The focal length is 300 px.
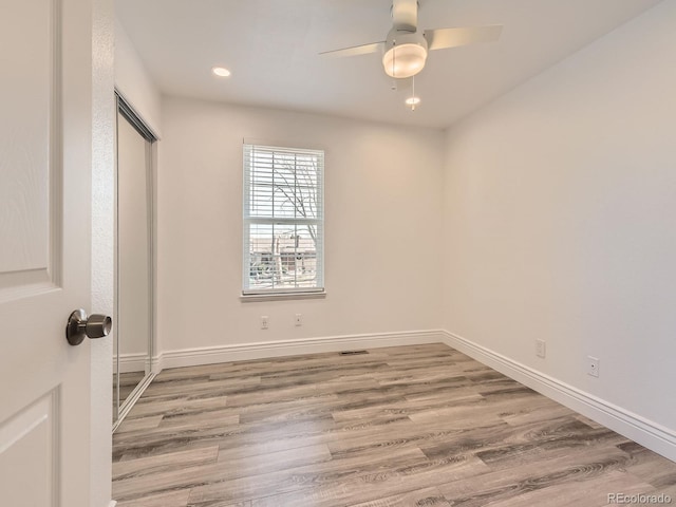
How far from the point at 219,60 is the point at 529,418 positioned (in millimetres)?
3327

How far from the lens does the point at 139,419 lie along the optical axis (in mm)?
1941

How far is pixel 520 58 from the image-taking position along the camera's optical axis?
2168mm

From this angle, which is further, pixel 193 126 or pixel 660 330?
pixel 193 126

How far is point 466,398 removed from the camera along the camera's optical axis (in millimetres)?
2232

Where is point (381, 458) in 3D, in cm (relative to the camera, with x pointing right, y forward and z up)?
(23, 160, -110)

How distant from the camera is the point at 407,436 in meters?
1.78

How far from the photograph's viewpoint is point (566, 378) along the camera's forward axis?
7.09ft

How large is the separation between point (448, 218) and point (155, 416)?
3.23 m

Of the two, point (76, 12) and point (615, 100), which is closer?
point (76, 12)

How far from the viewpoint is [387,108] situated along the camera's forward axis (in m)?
2.93

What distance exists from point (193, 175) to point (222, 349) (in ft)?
5.47

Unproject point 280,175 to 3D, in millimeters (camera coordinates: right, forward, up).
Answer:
(-586, 3031, 790)

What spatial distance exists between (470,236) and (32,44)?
3190 mm

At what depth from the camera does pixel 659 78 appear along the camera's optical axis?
1677 mm

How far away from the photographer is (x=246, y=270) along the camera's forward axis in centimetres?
294

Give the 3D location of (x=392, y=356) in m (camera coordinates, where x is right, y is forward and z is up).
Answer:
(0.56, 3.06, -1.06)

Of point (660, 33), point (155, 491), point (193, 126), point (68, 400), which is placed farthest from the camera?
point (193, 126)

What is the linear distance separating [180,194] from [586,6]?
3.18 m

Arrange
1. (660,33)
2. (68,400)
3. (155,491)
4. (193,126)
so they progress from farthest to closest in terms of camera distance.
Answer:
(193,126) → (660,33) → (155,491) → (68,400)

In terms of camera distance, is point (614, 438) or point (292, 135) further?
point (292, 135)

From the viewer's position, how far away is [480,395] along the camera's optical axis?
228cm

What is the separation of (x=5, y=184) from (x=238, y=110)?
2.73m
